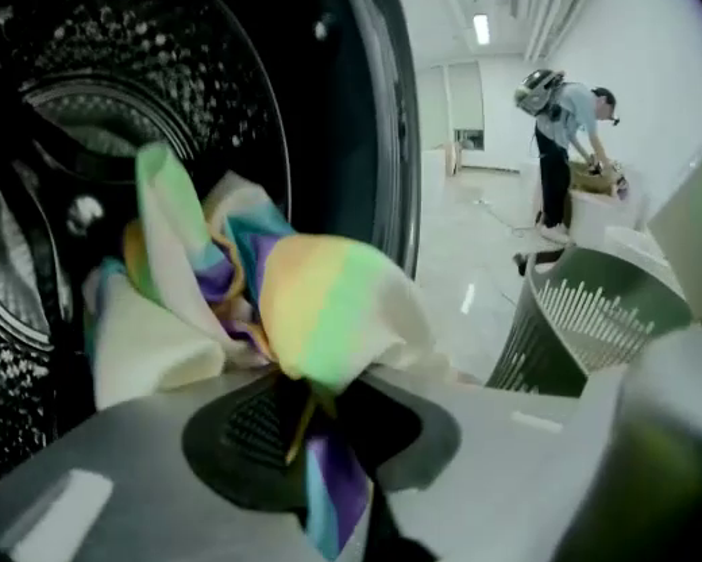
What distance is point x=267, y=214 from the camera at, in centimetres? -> 12.6 centimeters
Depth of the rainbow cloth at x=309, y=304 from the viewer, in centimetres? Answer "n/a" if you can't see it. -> 9.7 centimeters
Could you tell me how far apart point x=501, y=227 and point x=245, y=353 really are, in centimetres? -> 226.9 centimeters
